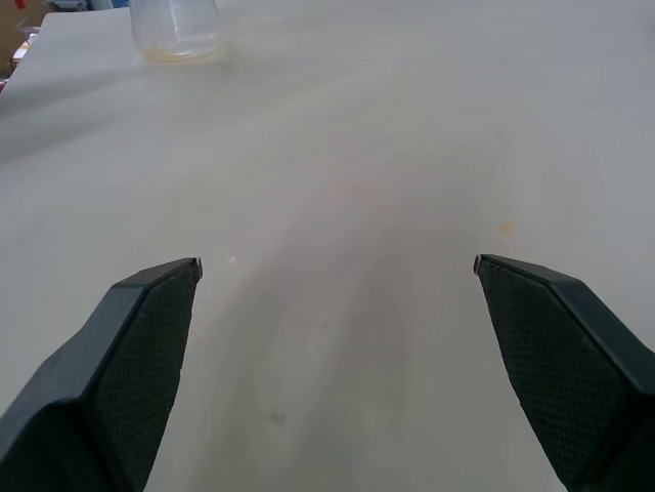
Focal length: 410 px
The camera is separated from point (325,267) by 0.18 meters.
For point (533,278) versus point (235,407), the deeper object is point (235,407).
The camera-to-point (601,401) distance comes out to 0.06 meters.
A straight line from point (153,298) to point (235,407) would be 0.07 meters long.
